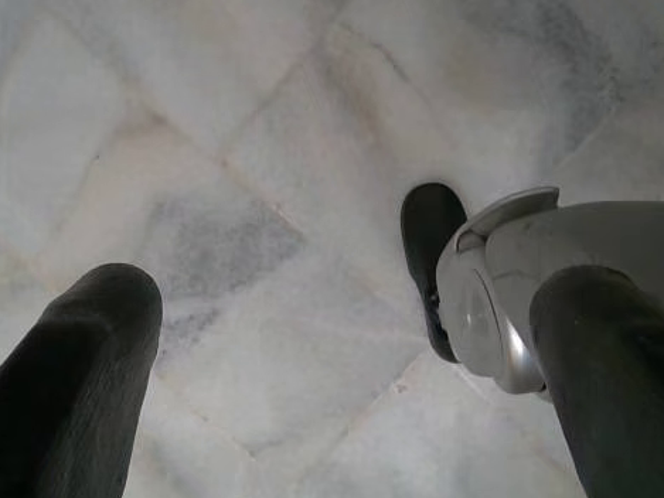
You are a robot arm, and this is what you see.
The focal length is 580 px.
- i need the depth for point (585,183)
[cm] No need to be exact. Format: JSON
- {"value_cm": 59}
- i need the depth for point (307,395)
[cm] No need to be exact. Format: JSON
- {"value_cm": 64}
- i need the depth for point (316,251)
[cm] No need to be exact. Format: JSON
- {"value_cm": 63}
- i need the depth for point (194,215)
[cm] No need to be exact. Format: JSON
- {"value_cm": 63}
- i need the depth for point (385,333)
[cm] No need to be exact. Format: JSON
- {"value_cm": 63}
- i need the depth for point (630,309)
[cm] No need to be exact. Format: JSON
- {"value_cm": 8}
